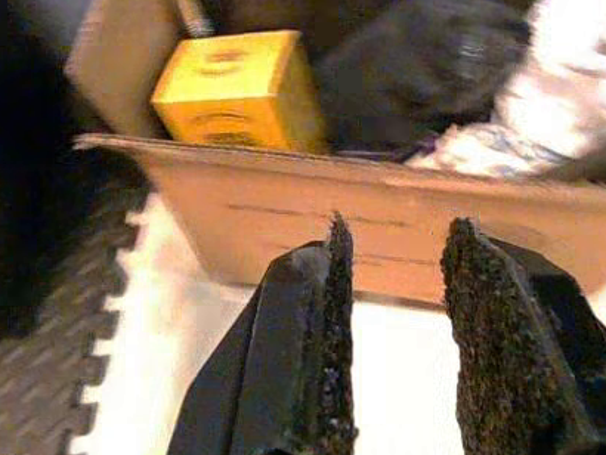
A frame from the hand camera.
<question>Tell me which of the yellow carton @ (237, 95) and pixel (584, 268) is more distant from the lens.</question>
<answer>pixel (584, 268)</answer>
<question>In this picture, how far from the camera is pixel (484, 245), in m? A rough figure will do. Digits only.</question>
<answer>0.09</answer>
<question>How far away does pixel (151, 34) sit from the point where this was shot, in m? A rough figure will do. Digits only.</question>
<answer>0.46</answer>
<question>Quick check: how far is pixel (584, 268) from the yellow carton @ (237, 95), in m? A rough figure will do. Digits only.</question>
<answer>0.32</answer>
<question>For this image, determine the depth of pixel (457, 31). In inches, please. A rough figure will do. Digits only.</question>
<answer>16</answer>
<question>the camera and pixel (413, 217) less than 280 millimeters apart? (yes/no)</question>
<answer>no</answer>
